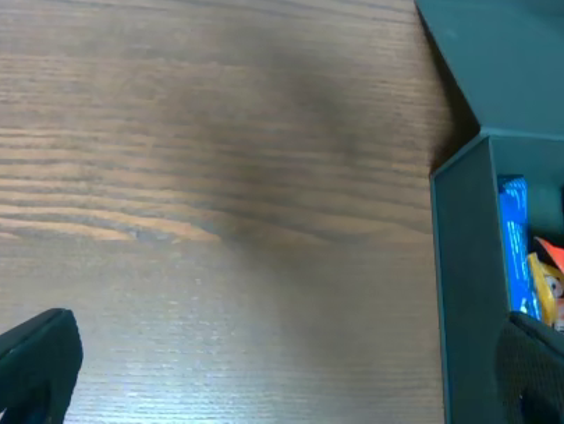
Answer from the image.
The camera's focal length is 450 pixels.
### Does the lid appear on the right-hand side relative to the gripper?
Yes

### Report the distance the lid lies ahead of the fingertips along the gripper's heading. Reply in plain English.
The lid is 26.1 centimetres ahead.

